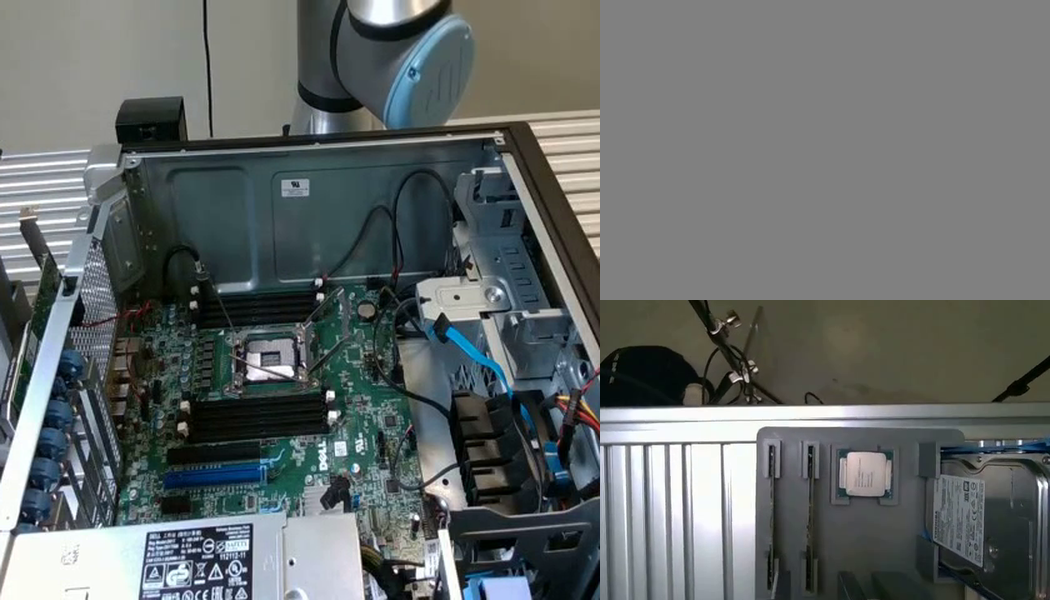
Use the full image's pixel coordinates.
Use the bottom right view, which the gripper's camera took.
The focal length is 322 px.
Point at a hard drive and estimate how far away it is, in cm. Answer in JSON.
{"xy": [982, 522], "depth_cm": 22.2}
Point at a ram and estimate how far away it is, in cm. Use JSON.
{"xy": [809, 505], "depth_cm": 30.4}
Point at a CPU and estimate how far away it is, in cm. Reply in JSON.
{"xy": [864, 474], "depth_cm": 30.3}
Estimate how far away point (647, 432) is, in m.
0.32
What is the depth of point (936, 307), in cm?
118.3
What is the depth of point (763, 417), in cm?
32.4
